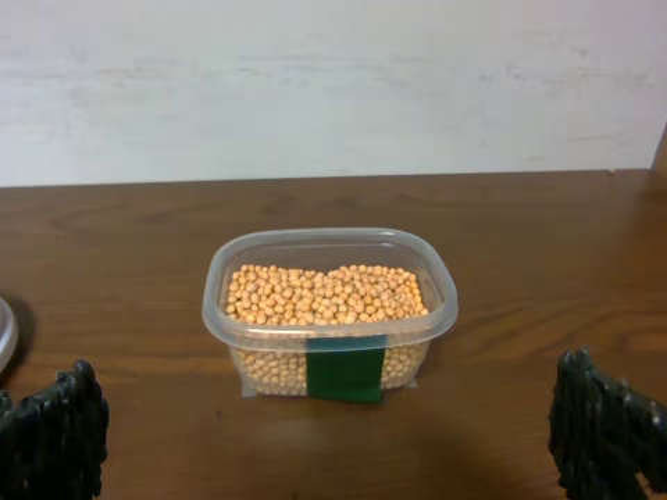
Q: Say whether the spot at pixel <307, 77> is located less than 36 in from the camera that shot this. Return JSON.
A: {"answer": true}
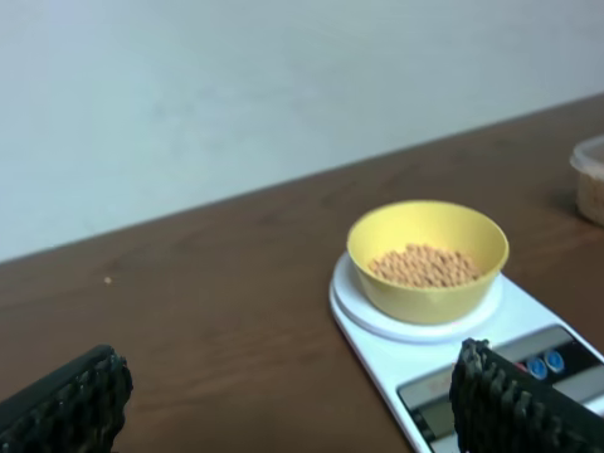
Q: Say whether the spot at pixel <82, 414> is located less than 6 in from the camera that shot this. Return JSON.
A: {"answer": true}
